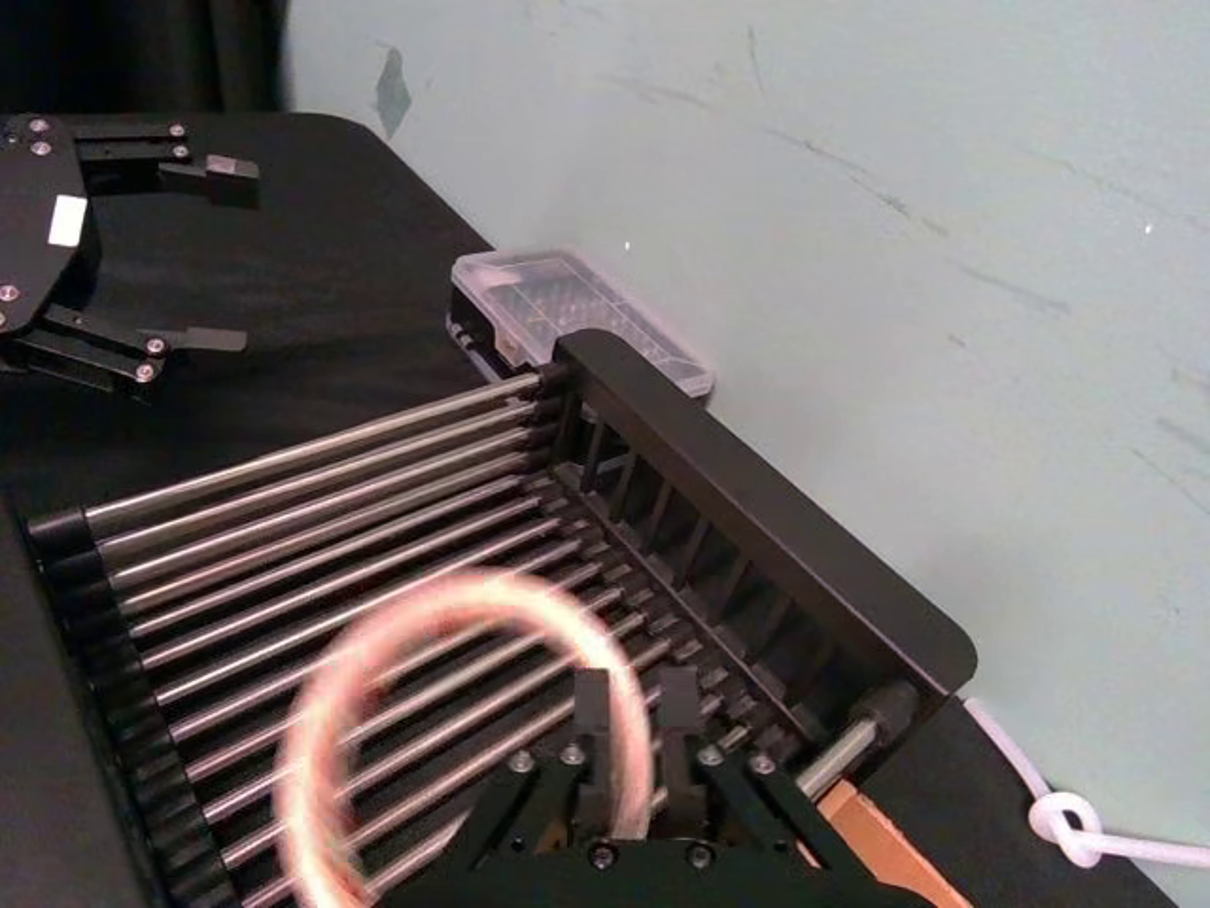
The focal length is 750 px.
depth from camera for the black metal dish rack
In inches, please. Roughly 10.8 in.
